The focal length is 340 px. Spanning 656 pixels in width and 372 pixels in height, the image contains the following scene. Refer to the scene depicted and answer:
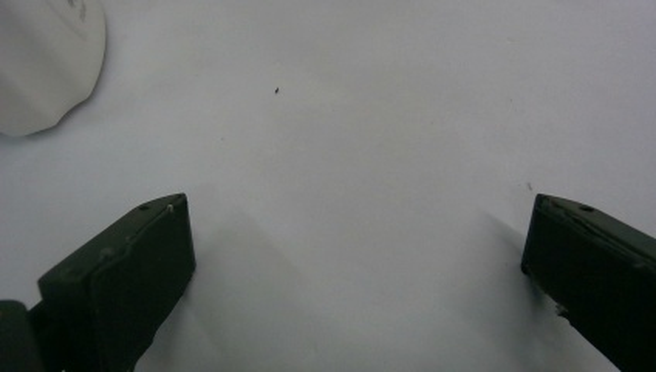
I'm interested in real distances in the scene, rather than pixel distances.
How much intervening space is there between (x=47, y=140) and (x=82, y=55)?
0.105 ft

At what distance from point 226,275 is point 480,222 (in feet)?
0.249

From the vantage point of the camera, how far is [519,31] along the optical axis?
138 millimetres

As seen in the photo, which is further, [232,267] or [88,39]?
[88,39]

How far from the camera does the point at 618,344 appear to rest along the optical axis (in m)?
0.061

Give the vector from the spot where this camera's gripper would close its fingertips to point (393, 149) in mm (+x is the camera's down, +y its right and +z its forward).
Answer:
(-19, 13, 0)

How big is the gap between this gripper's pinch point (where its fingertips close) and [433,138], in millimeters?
35

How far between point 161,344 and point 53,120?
86mm

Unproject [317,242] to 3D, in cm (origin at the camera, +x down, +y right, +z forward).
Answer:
(1.7, -0.3, 9.8)

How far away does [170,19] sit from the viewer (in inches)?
5.59

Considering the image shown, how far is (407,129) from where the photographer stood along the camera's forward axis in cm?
11.6

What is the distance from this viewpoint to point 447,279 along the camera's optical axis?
0.307 ft

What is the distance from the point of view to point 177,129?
0.117 m

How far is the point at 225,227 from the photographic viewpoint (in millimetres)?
101

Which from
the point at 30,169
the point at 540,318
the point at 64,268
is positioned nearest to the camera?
the point at 64,268

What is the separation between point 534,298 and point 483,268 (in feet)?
0.047

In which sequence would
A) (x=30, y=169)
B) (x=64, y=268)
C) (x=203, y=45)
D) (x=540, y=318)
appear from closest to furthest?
1. (x=64, y=268)
2. (x=540, y=318)
3. (x=30, y=169)
4. (x=203, y=45)

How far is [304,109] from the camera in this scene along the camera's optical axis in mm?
120

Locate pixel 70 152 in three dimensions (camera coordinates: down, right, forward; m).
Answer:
(-0.011, -0.087, 0.113)

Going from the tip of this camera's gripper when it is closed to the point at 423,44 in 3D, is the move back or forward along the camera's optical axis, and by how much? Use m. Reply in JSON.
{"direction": "forward", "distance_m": 0.022}

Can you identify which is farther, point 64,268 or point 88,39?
point 88,39

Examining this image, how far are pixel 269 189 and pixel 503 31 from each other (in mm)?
116

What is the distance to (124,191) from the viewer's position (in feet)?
0.309

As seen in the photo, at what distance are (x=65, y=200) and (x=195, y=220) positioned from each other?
4.3cm

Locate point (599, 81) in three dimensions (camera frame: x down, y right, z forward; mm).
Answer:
(-39, 102, 126)

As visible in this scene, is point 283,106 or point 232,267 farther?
point 283,106

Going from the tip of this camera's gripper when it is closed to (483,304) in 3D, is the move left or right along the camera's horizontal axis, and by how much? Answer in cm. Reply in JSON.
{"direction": "right", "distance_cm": 3.3}
